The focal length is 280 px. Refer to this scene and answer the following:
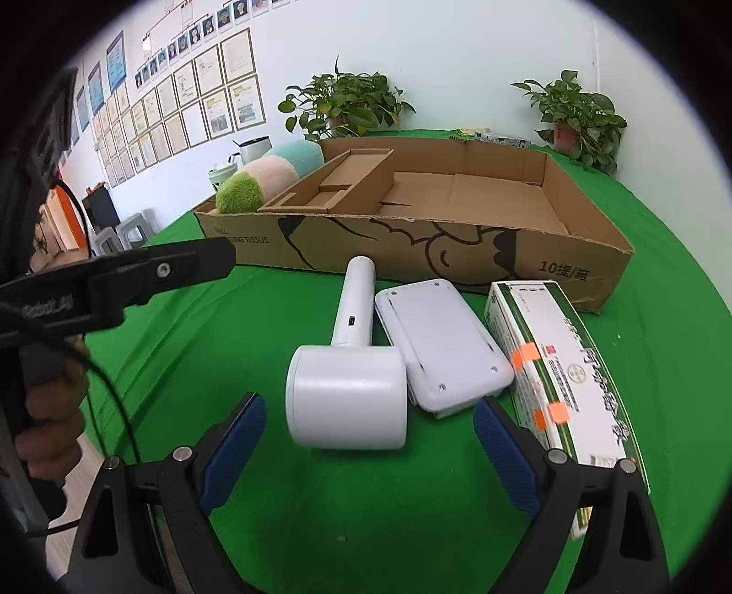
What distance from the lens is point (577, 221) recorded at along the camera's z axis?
0.791 ft

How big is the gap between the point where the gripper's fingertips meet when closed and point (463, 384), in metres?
0.052

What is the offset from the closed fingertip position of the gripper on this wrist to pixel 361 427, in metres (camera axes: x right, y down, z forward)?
(-0.004, 0.013, -0.013)

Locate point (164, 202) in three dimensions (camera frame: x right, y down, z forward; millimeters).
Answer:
(-1640, -921, 1693)

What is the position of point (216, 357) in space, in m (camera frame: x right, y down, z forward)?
(-0.120, 0.033, 0.198)

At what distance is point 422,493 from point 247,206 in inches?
11.21

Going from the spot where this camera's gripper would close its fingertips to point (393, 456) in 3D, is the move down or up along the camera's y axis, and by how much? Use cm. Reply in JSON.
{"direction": "down", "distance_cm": 3.9}

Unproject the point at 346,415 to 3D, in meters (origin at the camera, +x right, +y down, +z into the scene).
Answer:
(-0.009, 0.044, 0.117)

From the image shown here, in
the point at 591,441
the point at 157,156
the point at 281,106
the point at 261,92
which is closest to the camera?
the point at 591,441

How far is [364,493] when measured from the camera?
0.403 ft

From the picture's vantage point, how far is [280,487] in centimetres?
12.7

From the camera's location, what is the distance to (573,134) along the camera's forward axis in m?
0.582

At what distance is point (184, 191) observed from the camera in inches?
61.94

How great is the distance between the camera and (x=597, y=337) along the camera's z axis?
171 millimetres

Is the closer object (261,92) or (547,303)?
(547,303)

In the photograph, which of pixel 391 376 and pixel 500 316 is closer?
pixel 391 376

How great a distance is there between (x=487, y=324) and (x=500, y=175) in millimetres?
352

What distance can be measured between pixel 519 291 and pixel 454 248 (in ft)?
0.187

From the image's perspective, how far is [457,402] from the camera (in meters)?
0.138

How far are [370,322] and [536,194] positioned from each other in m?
0.377

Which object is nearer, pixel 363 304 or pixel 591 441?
pixel 591 441

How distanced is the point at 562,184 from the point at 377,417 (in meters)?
0.384

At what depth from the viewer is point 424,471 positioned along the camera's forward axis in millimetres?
129

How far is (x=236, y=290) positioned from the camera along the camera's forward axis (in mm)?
257

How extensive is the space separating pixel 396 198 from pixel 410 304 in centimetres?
23.0

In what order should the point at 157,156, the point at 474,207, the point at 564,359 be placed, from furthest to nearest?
the point at 157,156 > the point at 474,207 > the point at 564,359

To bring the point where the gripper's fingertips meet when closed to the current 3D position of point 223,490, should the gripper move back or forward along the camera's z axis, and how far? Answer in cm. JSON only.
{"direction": "back", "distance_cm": 6.5}
